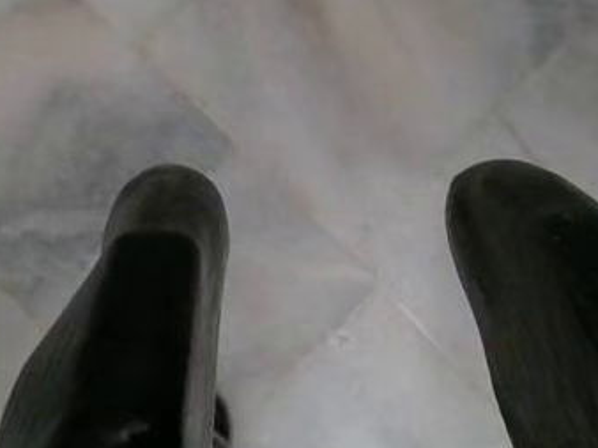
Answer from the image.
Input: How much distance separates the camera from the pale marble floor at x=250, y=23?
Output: about 66.8 centimetres
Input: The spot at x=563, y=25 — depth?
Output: about 69.1 centimetres
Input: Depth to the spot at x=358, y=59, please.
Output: about 67.4 centimetres
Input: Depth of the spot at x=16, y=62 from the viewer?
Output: about 64.8 centimetres
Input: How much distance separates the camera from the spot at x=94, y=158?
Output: about 65.0 centimetres
